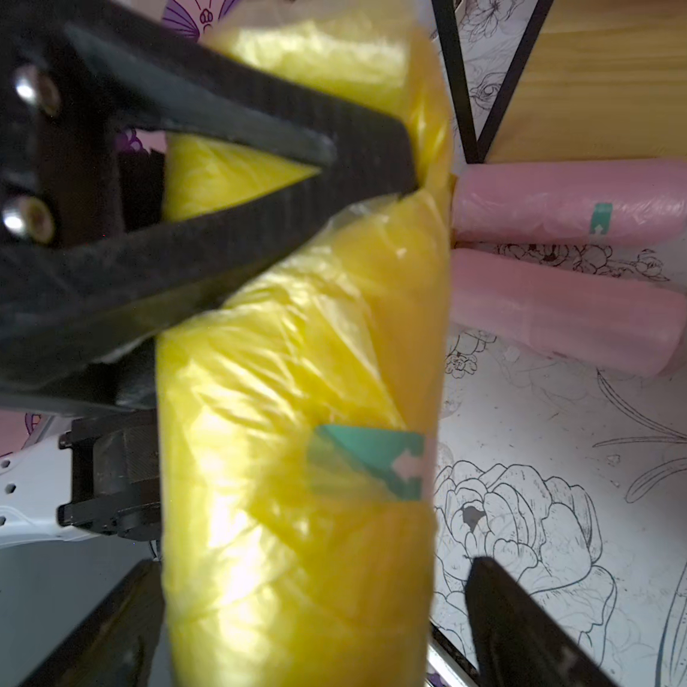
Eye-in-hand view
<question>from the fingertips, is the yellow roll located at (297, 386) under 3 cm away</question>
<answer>Nope.</answer>
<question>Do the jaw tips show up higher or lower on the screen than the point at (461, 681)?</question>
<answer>Higher.</answer>
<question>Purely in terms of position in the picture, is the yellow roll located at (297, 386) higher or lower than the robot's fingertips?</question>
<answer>Higher.</answer>
